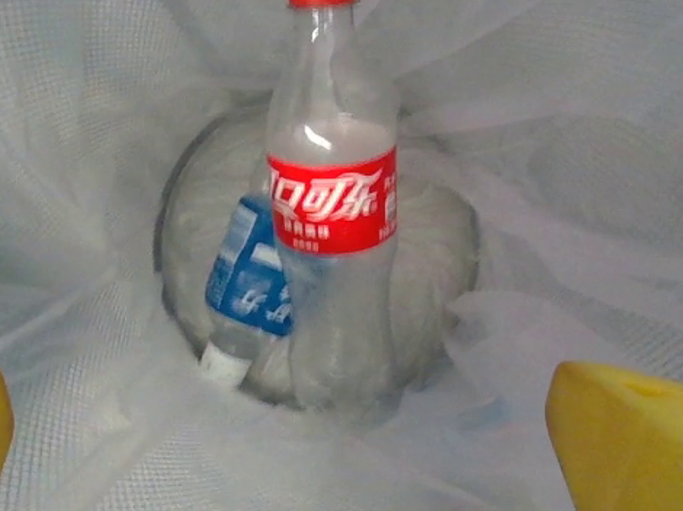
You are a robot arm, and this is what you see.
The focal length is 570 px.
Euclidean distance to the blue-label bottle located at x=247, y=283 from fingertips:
0.246 m
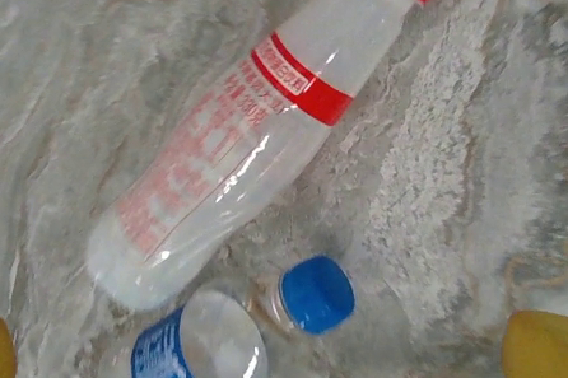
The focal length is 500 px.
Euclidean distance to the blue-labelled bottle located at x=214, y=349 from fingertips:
0.154 m
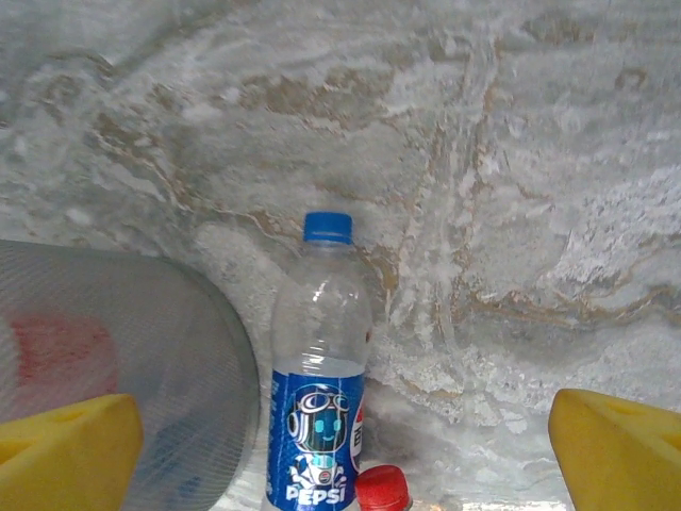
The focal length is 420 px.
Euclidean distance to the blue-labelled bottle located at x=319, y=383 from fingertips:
0.145 m
